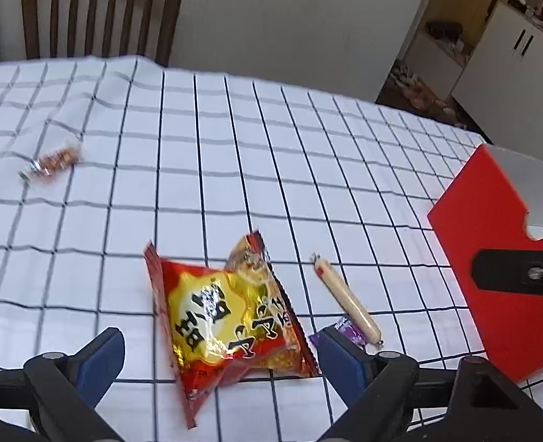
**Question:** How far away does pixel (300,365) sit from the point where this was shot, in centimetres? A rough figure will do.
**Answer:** 22 centimetres

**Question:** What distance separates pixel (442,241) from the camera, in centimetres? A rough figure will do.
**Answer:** 38 centimetres

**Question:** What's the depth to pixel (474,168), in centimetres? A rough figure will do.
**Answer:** 34 centimetres

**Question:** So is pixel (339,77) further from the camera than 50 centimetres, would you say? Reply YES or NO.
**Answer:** YES

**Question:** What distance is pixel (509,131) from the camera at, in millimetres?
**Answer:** 1953 millimetres

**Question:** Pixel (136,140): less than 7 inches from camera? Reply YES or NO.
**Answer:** NO

